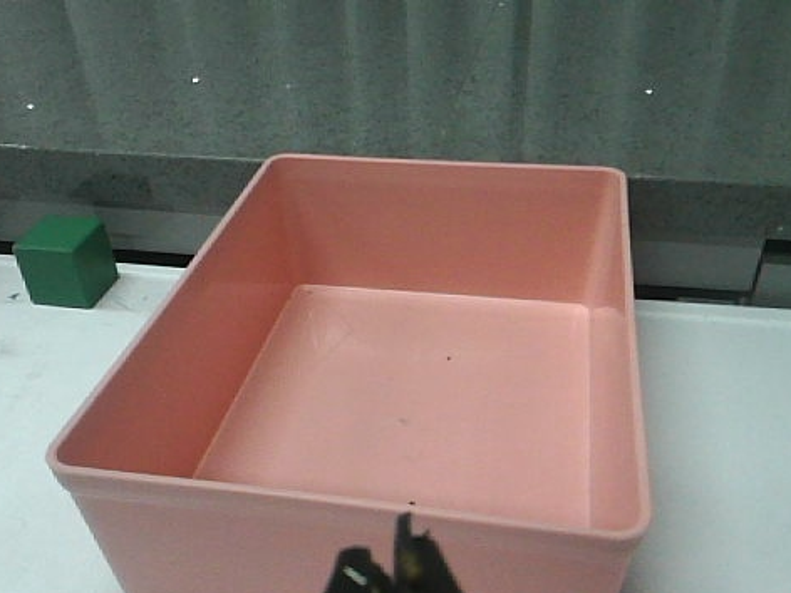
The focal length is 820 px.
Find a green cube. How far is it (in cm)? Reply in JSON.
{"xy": [66, 258], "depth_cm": 59.2}
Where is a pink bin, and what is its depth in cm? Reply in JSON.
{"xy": [392, 335], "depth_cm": 57.0}
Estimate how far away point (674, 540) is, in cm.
42.4
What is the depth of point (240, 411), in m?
0.51
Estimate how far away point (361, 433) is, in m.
0.49
